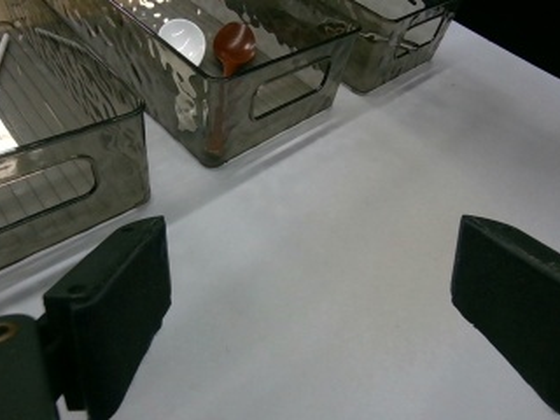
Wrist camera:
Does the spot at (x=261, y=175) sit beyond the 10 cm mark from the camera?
Yes.
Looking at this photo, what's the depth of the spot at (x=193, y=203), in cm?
About 26.0 cm.
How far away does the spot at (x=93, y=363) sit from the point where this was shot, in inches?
About 2.6 in.
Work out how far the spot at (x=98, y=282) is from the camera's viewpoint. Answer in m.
About 0.069 m.
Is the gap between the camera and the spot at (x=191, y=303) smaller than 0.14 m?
No.
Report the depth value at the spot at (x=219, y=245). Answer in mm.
About 244 mm.
